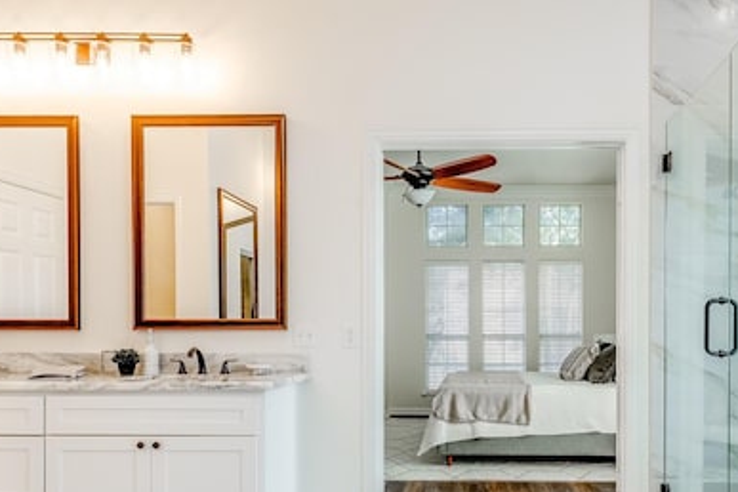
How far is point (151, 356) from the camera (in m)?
3.041
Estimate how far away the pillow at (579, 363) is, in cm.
555.5
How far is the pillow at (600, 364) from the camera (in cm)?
532.4
